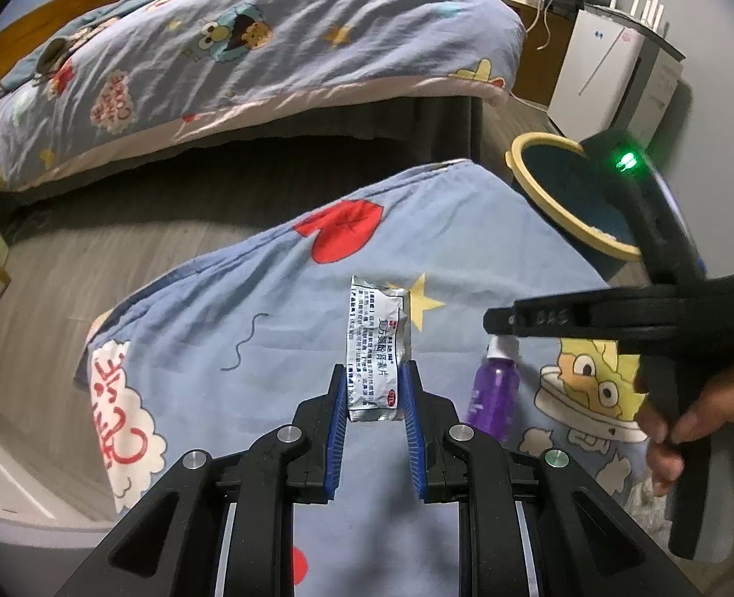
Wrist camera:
Can you tell me whether the cartoon quilt seen at <254, 45> or the blue cartoon blanket seen at <275, 327> is closer to the camera?
The blue cartoon blanket.
Can you tell me whether the silver foil sachet seen at <376, 353> or point <447, 267> is closer to the camera?
The silver foil sachet seen at <376, 353>.
Can you tell me whether the white appliance seen at <603, 76> or point <499, 58> is closer to the camera?
Point <499, 58>.
